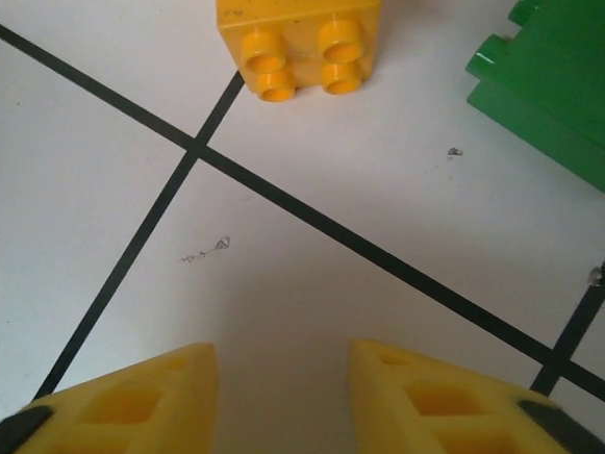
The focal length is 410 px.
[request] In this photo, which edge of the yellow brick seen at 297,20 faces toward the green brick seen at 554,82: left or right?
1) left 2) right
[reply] 2
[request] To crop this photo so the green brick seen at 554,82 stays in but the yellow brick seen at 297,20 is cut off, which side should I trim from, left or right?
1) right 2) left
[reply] 2
